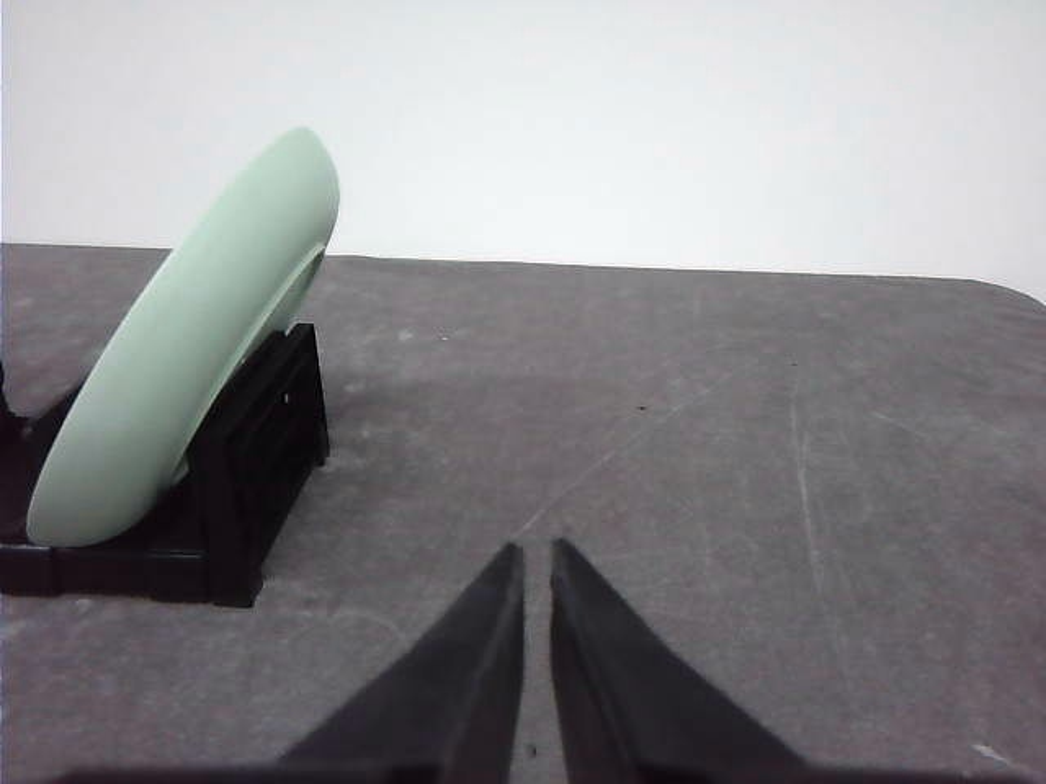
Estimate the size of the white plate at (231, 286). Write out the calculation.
Real span ≈ 17.3 cm
Opposite edges: (43, 544), (327, 153)
Span in pixels = √((327 - 43)² + (544 - 153)²) = 483 px
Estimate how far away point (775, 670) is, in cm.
28.2
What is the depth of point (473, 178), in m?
0.69
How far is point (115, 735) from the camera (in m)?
0.25
